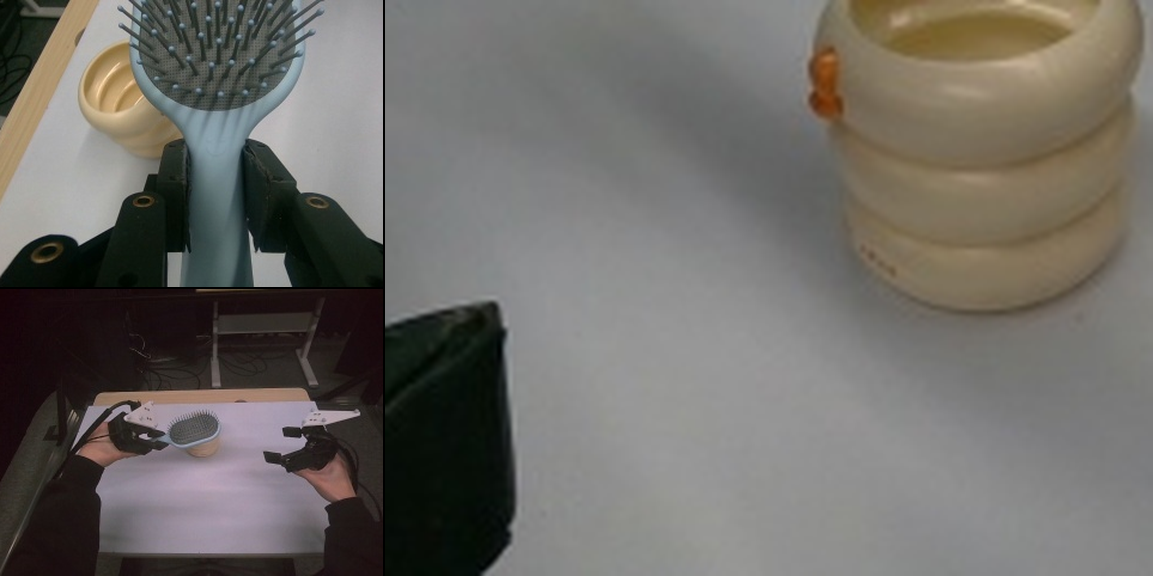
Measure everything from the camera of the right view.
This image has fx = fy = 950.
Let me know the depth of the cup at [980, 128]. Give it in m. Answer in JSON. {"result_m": 0.263}
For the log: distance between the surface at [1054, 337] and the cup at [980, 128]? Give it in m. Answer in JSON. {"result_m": 0.087}
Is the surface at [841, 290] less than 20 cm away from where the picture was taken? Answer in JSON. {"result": false}
